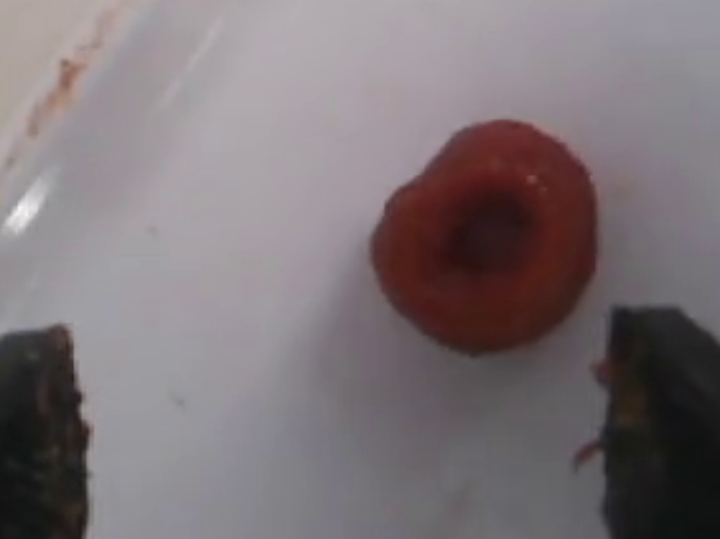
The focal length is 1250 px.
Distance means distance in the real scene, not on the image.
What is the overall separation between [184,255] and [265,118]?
23 mm

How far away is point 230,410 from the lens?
18.1 cm

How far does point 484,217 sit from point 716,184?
0.104ft

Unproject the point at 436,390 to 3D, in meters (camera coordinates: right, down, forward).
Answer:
(0.010, 0.016, 0.173)

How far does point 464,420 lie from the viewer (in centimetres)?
17.3

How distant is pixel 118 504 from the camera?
0.186 m

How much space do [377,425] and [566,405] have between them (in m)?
0.026

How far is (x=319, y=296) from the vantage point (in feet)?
0.575

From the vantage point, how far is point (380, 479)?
0.177 metres

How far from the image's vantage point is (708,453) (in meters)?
0.095

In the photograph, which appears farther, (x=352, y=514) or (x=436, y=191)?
(x=352, y=514)

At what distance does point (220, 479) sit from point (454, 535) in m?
0.033

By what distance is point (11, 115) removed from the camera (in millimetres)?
183

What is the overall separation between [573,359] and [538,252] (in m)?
0.024

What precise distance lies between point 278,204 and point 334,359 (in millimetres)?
23

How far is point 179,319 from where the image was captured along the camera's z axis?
0.592 feet

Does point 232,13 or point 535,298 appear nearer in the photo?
point 535,298

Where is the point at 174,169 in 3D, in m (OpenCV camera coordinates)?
(-0.026, -0.014, 0.178)

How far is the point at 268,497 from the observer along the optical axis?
0.181m

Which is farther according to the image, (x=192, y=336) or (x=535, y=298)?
(x=192, y=336)

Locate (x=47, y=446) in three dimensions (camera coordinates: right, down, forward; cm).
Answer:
(-2.7, 1.5, 11.0)
